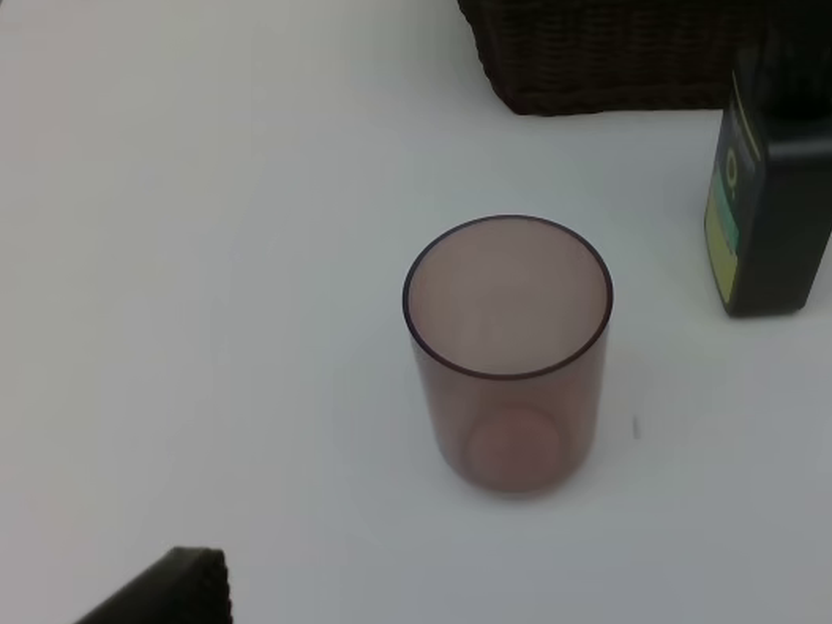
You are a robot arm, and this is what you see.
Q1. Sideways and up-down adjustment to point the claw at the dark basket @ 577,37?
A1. 3.1 centimetres to the right, then 2.9 centimetres up

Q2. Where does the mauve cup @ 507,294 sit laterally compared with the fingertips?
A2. 0.3 centimetres to the left

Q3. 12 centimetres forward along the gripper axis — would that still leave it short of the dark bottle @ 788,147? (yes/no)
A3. Yes

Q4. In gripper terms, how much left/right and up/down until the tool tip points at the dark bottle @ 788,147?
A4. 10.1 centimetres to the right, then 0.3 centimetres up

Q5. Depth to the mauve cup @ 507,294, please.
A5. Around 36.2 centimetres

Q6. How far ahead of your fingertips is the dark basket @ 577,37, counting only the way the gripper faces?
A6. Around 39.3 centimetres

